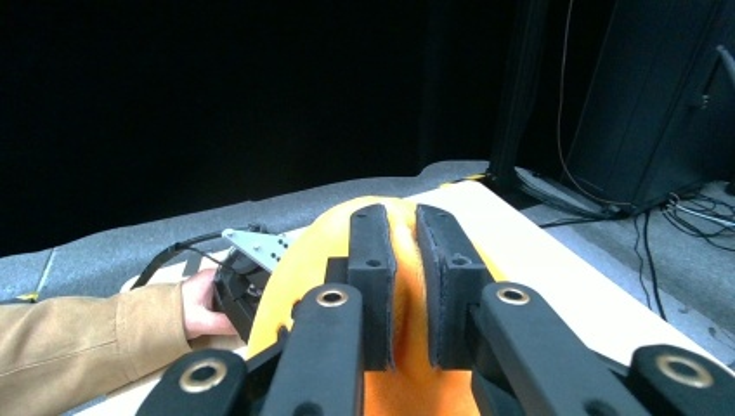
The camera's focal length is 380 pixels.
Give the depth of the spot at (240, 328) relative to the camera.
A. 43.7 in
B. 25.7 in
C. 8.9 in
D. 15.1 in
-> D. 15.1 in
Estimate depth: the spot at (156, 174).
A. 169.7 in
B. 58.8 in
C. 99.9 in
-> B. 58.8 in
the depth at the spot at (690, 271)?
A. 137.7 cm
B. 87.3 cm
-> A. 137.7 cm
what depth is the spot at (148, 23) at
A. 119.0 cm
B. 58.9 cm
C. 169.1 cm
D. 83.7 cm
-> A. 119.0 cm
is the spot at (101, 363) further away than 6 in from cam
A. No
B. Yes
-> B. Yes
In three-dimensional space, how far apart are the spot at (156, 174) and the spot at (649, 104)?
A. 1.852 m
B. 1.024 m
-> A. 1.852 m
